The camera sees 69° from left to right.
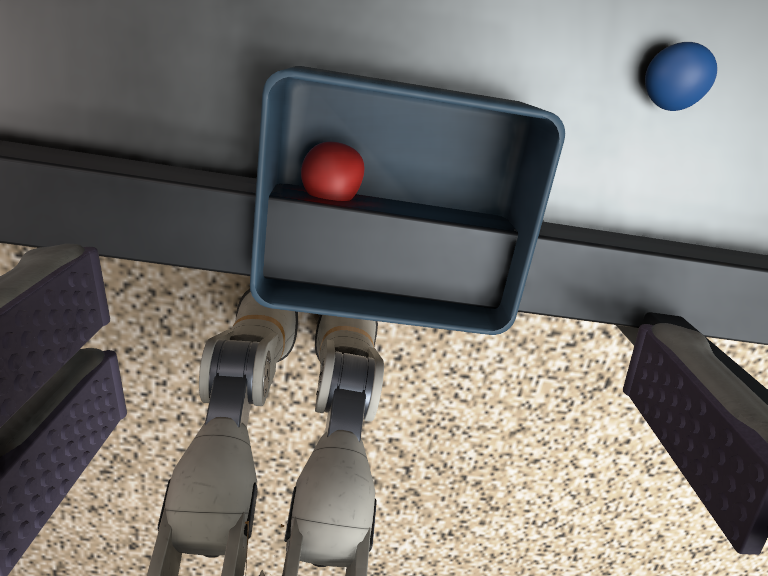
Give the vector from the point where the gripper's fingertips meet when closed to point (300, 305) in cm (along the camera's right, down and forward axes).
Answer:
(-3.5, -0.6, 11.8)

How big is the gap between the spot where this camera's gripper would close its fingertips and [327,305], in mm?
125

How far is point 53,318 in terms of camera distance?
0.11 meters

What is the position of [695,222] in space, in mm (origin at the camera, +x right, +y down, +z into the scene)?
(161, -34, 291)

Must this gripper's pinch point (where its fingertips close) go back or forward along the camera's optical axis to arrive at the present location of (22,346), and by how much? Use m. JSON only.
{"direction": "back", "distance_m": 0.034}

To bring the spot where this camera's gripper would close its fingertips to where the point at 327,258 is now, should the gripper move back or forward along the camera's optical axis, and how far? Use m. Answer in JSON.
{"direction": "forward", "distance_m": 0.128}

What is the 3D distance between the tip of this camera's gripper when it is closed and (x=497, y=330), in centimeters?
13.7

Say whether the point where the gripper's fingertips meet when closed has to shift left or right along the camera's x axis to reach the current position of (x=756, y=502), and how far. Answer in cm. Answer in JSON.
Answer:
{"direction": "right", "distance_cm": 6.1}

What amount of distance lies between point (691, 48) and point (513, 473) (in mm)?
1321

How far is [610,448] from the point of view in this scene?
4.582 feet

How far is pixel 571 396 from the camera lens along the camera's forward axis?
4.367 ft

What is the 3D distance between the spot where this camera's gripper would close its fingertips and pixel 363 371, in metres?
0.68

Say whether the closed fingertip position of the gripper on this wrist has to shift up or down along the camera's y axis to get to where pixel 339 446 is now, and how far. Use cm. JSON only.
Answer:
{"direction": "down", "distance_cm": 19.2}

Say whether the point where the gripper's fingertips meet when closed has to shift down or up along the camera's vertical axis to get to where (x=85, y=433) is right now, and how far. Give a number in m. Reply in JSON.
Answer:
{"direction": "down", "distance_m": 0.018}

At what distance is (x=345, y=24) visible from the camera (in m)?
0.25

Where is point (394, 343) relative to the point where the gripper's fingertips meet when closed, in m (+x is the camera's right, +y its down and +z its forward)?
(0.026, 0.111, 1.126)

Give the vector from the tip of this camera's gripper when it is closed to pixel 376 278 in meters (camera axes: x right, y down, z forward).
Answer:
(-0.001, -0.018, 0.133)

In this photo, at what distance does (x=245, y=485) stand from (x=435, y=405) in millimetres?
704

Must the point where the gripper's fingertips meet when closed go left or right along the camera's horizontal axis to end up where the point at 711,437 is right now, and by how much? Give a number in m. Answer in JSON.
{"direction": "right", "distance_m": 0.061}

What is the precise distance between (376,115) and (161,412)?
122.3 cm
